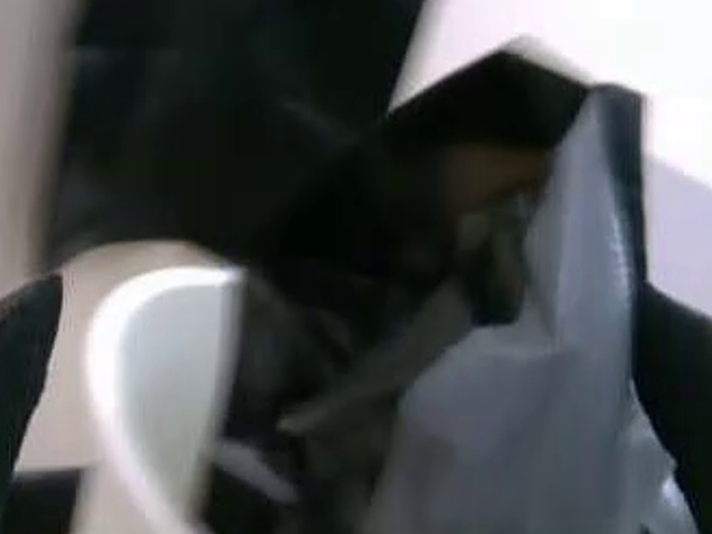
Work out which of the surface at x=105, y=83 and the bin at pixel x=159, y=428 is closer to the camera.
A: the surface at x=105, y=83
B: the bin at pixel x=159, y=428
B
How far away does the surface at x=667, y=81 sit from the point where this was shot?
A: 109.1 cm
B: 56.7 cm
A
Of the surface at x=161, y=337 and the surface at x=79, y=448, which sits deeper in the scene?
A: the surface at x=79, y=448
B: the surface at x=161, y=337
A
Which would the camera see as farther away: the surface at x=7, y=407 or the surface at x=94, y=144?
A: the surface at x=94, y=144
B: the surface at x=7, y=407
A
